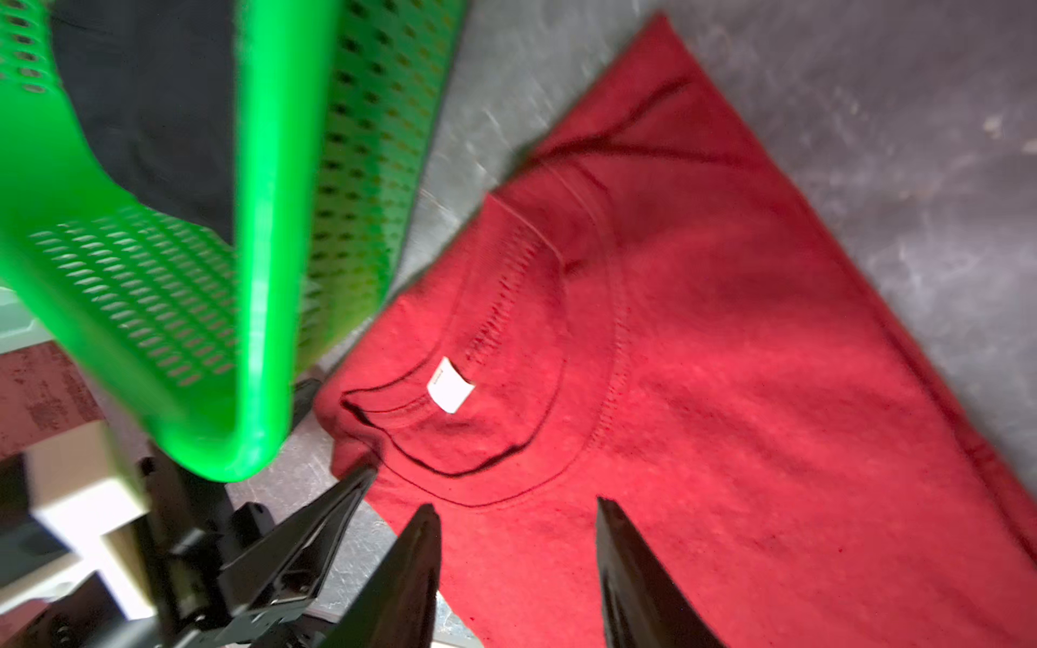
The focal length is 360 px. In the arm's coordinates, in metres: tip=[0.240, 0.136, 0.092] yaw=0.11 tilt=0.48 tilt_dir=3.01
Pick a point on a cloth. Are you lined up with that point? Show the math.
Cloth: pixel (689, 363)
Going straight down, the gripper lands at: (591, 390)
Offset right in the picture ≈ 0.034 m
Offset up in the picture ≈ 0.019 m
Picture right, in the arm's axes = (cos(yaw), sin(yaw)) = (cos(0.11), sin(0.11)) = (0.994, 0.110)
Picture up, in the arm's axes = (-sin(yaw), cos(yaw)) = (-0.110, 0.994)
Move = offset right × picture right + offset up × picture up = 0.034 × (0.994, 0.110) + 0.019 × (-0.110, 0.994) = (0.032, 0.023) m
New position = tip + move = (0.240, 0.136) + (0.032, 0.023) = (0.272, 0.159) m
Length of the move = √(0.032² + 0.023²) = 0.039 m
Lined up (within 0.02 m)? 0.039 ≥ 0.02, so no
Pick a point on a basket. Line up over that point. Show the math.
Basket: pixel (196, 325)
Going straight down, the gripper lands at: (591, 390)
Offset right in the picture ≈ -0.189 m
Offset up in the picture ≈ 0.014 m
Picture right, in the arm's axes = (cos(yaw), sin(yaw)) = (cos(0.11), sin(0.11)) = (0.994, 0.110)
Picture up, in the arm's axes = (-sin(yaw), cos(yaw)) = (-0.110, 0.994)
Move = offset right × picture right + offset up × picture up = -0.189 × (0.994, 0.110) + 0.014 × (-0.110, 0.994) = (-0.189, -0.007) m
New position = tip + move = (0.240, 0.136) + (-0.189, -0.007) = (0.051, 0.129) m
Length of the move = √((-0.189)² + (-0.007)²) = 0.189 m
Lined up to begin with (within 0.02 m)? 0.189 ≥ 0.02, so no
